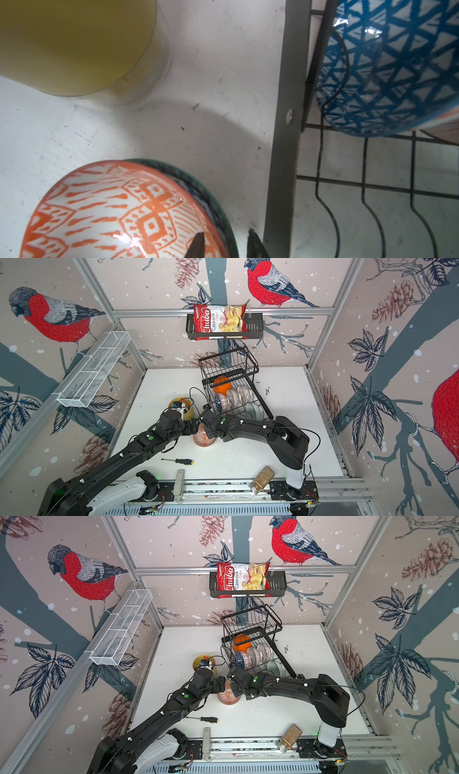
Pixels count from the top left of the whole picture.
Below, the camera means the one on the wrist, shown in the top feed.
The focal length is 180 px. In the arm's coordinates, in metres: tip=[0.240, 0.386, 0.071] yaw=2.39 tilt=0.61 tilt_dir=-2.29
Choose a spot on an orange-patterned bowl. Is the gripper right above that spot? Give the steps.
Orange-patterned bowl: at (109, 225)
Going straight down, the gripper lands at: (223, 241)
Gap right in the picture ~ -0.079 m
Gap up in the picture ~ 0.000 m
Picture right, in the arm's axes = (cos(yaw), sin(yaw)) = (cos(2.39), sin(2.39)) = (-0.731, 0.683)
Picture up, in the arm's axes = (-sin(yaw), cos(yaw)) = (-0.683, -0.731)
Move = gap right * picture right + gap up * picture up = -0.079 * (-0.731, 0.683) + 0.000 * (-0.683, -0.731) = (0.058, -0.054) m
Target = tip + move = (0.240, 0.386) + (0.058, -0.054) = (0.298, 0.332) m
Distance to move = sqrt(0.058**2 + (-0.054)**2) = 0.079 m
Lined up (within 0.02 m)? 0.079 >= 0.02, so no
